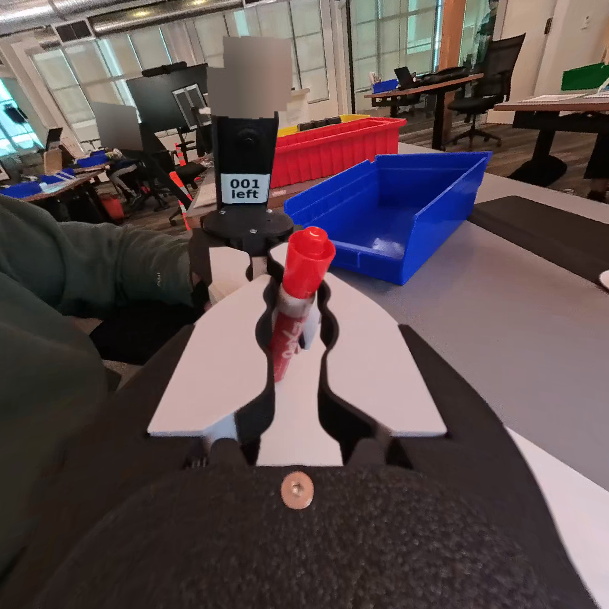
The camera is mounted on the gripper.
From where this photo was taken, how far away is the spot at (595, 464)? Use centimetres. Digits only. 19.4
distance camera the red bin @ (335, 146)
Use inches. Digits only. 29.7
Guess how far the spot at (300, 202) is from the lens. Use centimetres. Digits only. 45.5
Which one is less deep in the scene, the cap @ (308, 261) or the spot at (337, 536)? spot at (337, 536)
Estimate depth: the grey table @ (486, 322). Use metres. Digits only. 0.306
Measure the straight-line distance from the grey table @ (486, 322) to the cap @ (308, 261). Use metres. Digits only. 0.283
